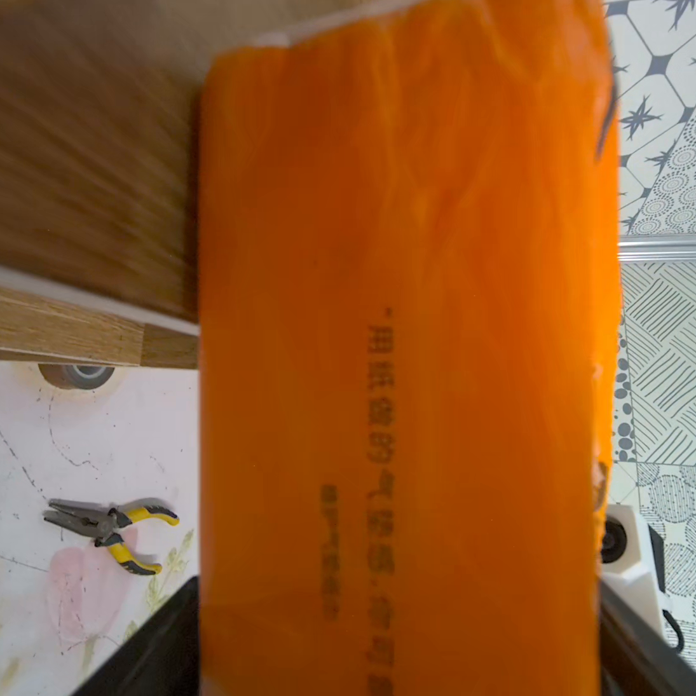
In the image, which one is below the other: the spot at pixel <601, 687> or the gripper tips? the spot at pixel <601, 687>
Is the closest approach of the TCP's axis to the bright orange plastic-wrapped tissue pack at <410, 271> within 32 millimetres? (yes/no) no
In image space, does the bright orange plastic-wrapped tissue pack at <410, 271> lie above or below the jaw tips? above
